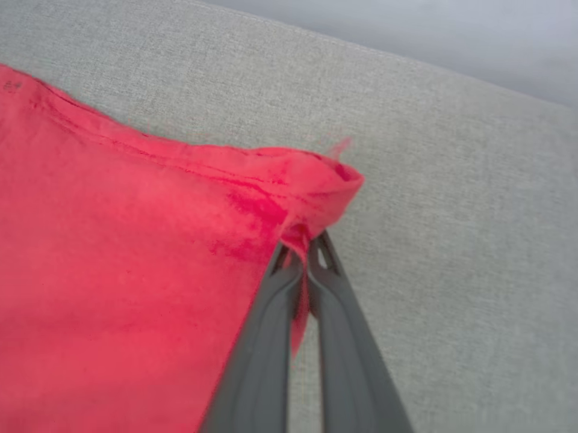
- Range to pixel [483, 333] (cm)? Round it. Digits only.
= 19
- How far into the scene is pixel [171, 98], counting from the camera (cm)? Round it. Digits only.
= 20
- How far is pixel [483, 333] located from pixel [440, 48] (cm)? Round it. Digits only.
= 29
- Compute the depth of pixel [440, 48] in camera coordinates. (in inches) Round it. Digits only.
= 12
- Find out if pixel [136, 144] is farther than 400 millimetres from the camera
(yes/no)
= no
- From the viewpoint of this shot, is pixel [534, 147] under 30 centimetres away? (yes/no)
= yes
